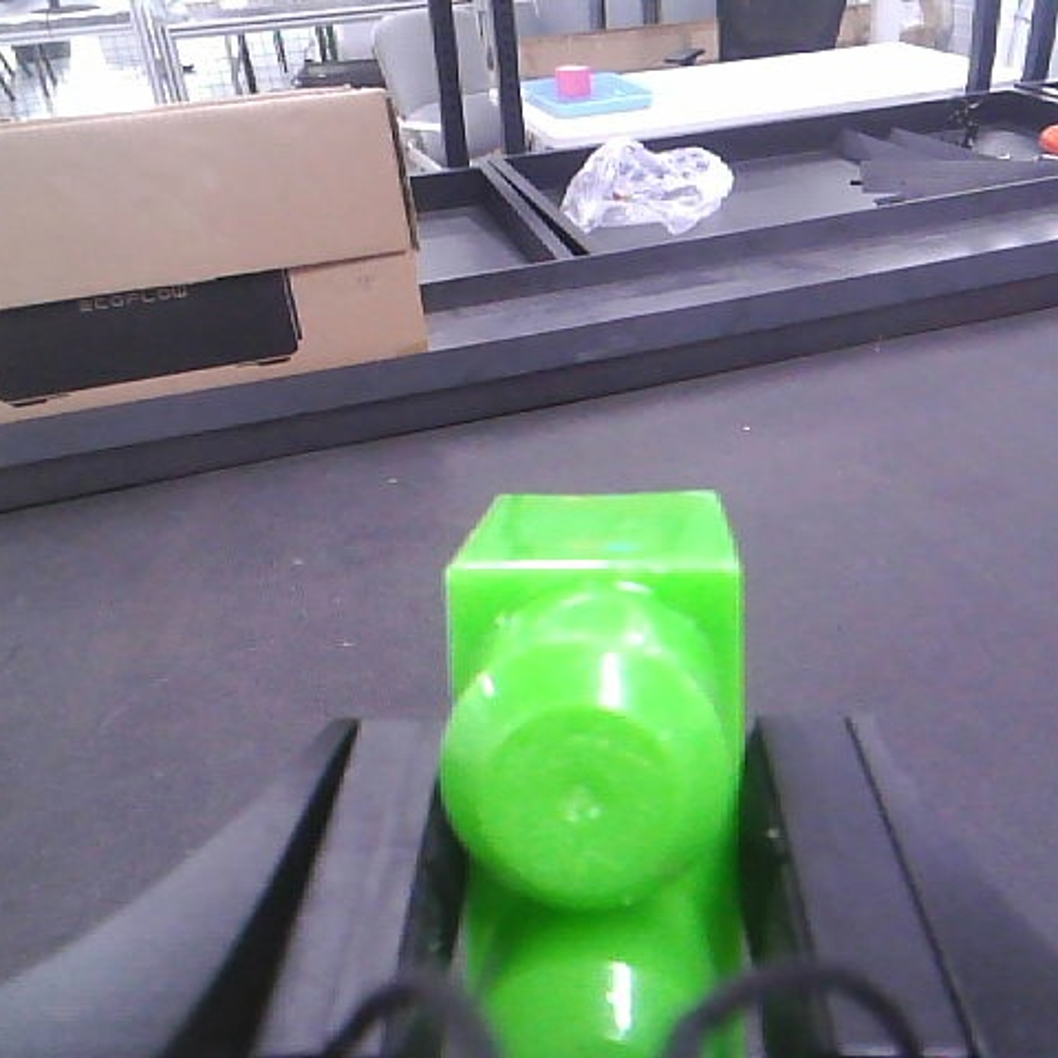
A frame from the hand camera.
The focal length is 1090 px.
What's the distance from my viewpoint to the belt? Answer: Seen from the camera, the belt lies at a depth of 82.9 centimetres.
Quick question, how long is the crumpled plastic bag? Answer: In real life, the crumpled plastic bag is about 28.0 centimetres long.
Hey, which is nearer the camera, the crumpled plastic bag or the bright green block? Answer: Between the bright green block and the crumpled plastic bag, the nearer to the camera turns out to be the bright green block.
